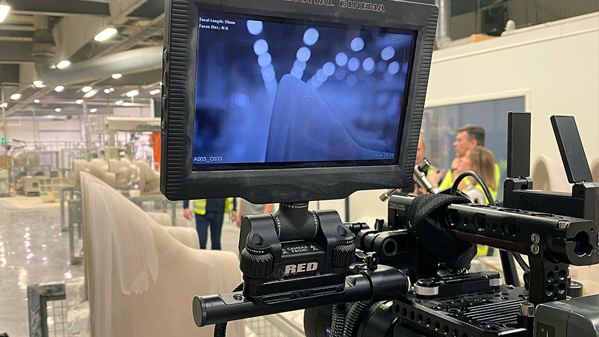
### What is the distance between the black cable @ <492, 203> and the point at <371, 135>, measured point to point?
Approx. 13.1 centimetres

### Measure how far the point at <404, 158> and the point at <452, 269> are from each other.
Approx. 10.2 centimetres

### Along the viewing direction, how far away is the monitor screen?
Approx. 63.8 centimetres

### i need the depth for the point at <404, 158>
Approx. 68.9 centimetres

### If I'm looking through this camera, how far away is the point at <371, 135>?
Approx. 67.3 centimetres

